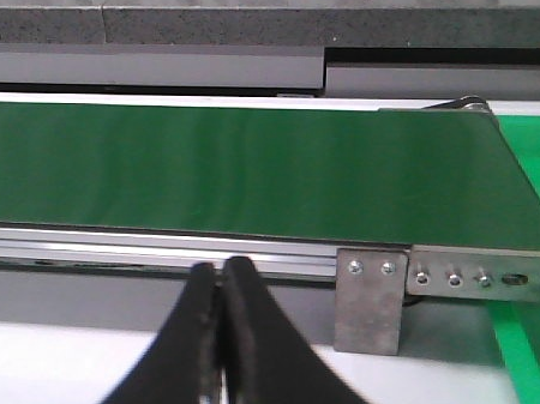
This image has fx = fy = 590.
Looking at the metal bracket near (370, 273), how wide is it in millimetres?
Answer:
32
